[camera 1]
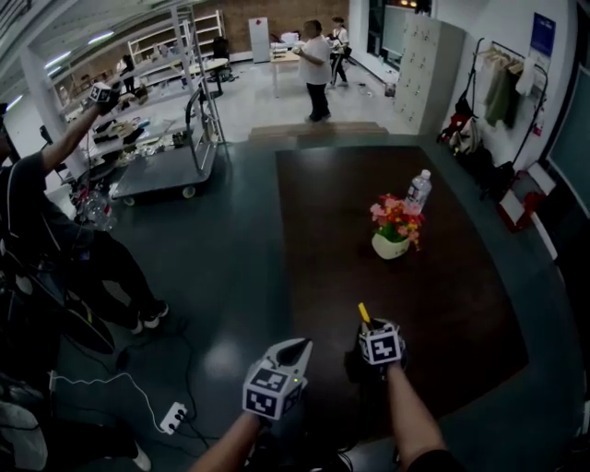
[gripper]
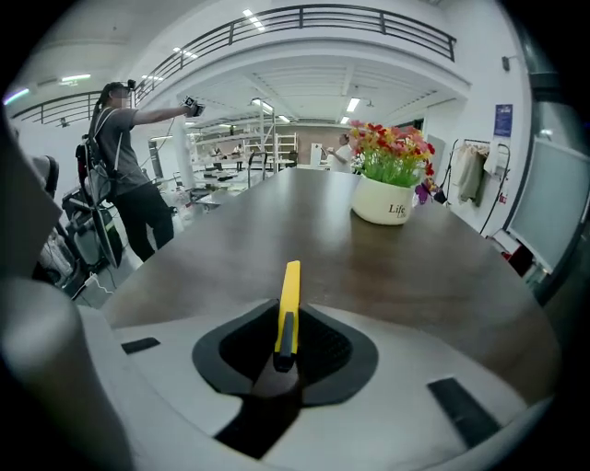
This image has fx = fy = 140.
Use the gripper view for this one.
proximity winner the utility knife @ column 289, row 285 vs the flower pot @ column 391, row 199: The utility knife.
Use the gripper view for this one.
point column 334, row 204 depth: 32.3 cm.
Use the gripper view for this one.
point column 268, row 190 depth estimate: 39.3 cm.
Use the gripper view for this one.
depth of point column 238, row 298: 11.9 cm.
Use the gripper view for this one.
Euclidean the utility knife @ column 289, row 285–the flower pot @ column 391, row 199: 24.3 cm.
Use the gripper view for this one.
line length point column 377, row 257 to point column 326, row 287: 9.5 cm.
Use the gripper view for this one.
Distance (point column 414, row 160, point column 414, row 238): 14.3 cm.
